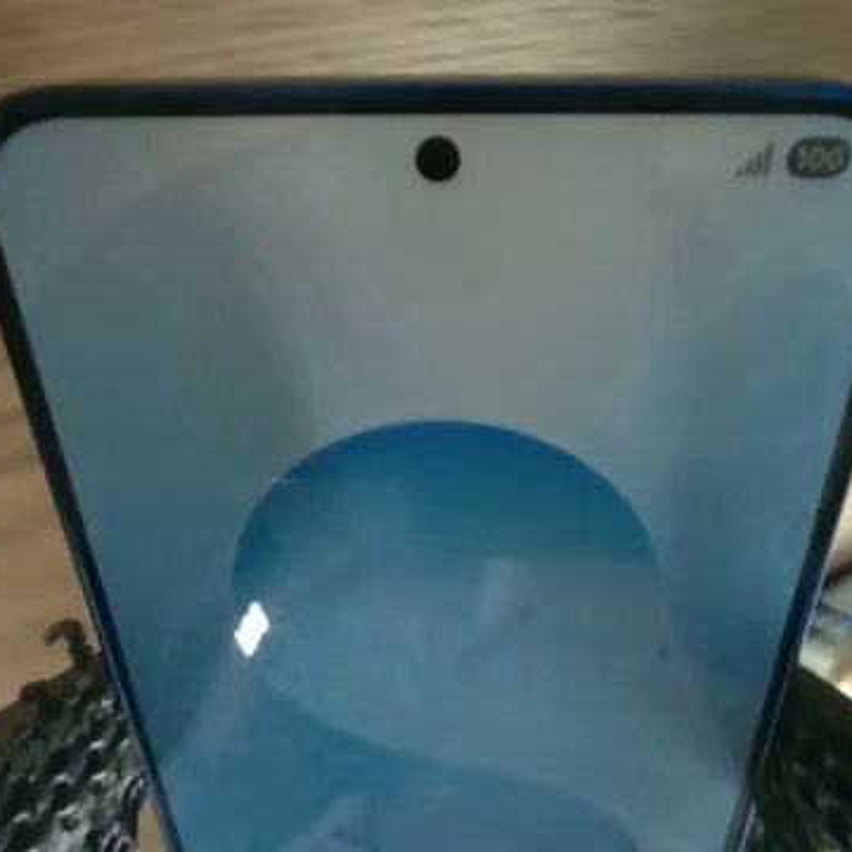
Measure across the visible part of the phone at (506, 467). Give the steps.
Actual size ≈ 7.7 cm
Edges: (46, 467), (850, 467)
Size in the image = 850 - 46 = 804 px
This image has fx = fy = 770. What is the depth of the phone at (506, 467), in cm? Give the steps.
Distance = focal length * actual size / size in the image = 770 * 7.7 / 804 = 7.4 cm
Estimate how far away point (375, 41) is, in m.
0.105
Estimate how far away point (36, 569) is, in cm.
14.2
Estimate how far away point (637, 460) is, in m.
0.073
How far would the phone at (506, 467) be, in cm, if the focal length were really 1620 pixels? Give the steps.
Distance = focal length * actual size / size in the image = 1620 * 7.7 / 804 = 15.5 cm
